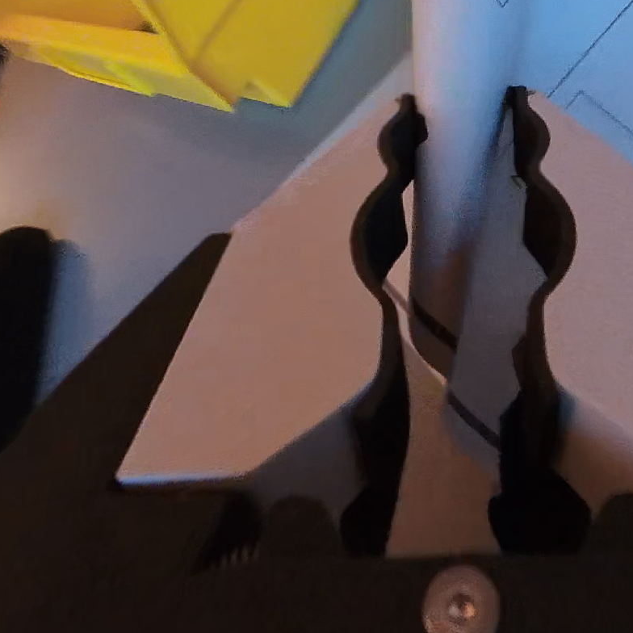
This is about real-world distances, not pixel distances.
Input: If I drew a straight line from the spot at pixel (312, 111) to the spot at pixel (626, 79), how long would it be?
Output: ~5.8 inches.
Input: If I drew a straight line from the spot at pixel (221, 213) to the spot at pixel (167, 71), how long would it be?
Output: ~2.4 inches.
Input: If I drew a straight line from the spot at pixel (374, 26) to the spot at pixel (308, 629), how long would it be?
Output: ~10.0 inches.
